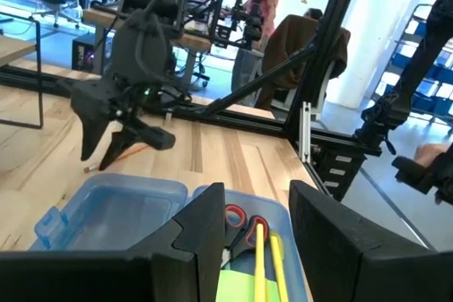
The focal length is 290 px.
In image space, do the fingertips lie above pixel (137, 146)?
No
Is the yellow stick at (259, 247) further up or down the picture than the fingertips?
Down
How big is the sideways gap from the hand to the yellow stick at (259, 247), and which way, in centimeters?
Right 2.7 centimeters
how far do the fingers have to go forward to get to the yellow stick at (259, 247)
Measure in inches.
8.0 inches
